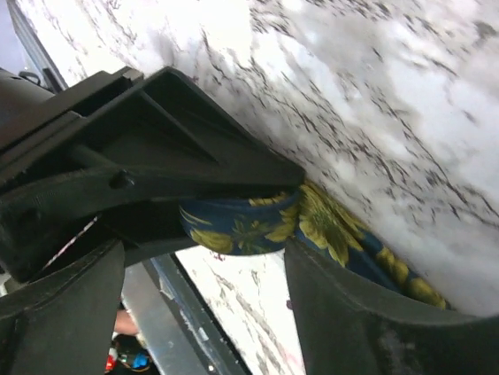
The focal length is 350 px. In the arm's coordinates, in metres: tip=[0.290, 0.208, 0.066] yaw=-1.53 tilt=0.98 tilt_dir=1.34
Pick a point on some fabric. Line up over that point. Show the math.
Fabric: at (230, 227)
Going straight down, the gripper lands at: (227, 233)
Gap right in the image ≈ -0.001 m
Gap up in the image ≈ 0.002 m
Image right, in the arm's axes = (cos(yaw), sin(yaw)) = (cos(-1.53), sin(-1.53)) = (0.041, -0.999)
Image up, in the arm's axes = (-sin(yaw), cos(yaw)) = (0.999, 0.041)
Move = gap right × image right + gap up × image up = -0.001 × (0.041, -0.999) + 0.002 × (0.999, 0.041) = (0.002, 0.001) m
New position = tip + move = (0.290, 0.208) + (0.002, 0.001) = (0.292, 0.209) m
Distance to move = √(0.002² + 0.001²) = 0.002 m
Lined up before moving (within 0.02 m)? 0.002 < 0.02, so yes
